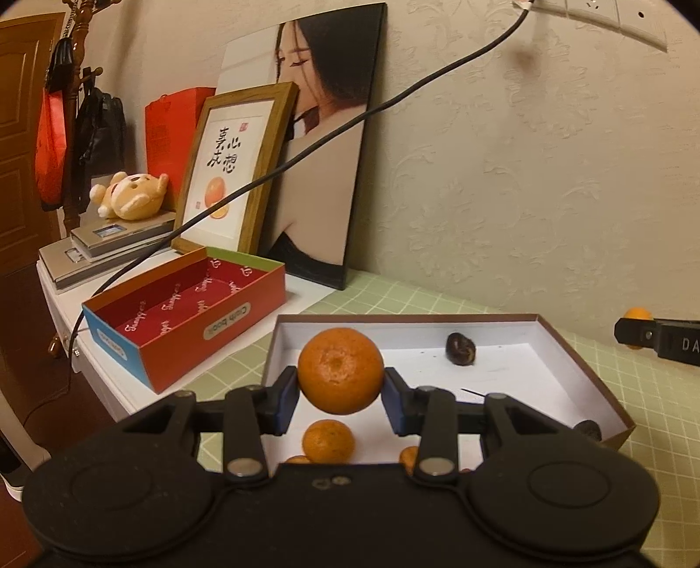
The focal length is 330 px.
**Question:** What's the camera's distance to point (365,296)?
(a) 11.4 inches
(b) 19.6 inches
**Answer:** b

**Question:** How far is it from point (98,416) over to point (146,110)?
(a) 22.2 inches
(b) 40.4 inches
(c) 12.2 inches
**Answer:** b

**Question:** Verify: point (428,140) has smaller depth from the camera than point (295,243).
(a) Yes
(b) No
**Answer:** a

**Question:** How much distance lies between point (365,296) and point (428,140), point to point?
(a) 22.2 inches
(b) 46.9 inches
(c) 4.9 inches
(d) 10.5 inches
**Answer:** d

